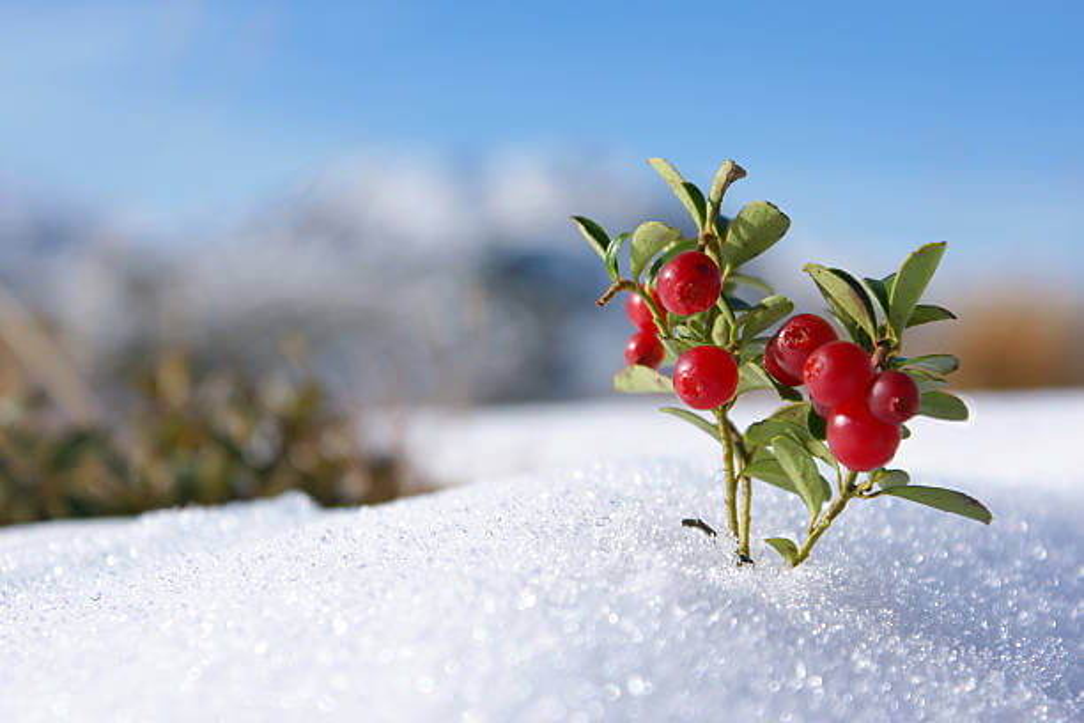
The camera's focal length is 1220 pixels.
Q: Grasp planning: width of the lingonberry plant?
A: 4.4 cm
